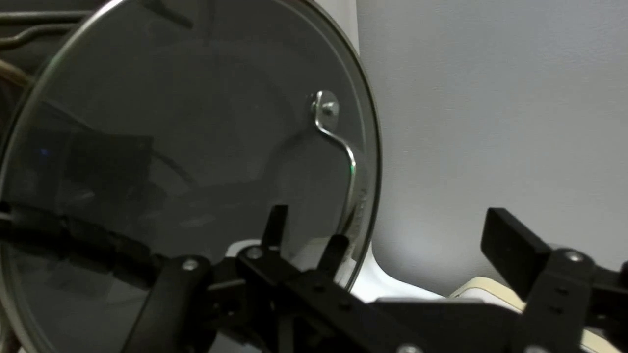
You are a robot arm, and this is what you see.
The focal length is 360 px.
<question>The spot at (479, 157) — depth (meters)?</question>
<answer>0.358</answer>
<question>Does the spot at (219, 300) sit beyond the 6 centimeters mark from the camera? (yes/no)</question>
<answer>yes</answer>
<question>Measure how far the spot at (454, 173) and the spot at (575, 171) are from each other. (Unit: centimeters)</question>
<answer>10.4</answer>
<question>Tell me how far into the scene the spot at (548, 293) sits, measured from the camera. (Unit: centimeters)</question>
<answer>8.9</answer>
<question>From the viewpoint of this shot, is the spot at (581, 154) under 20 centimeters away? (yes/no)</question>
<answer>no</answer>
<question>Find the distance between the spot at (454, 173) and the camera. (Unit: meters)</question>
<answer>0.380</answer>
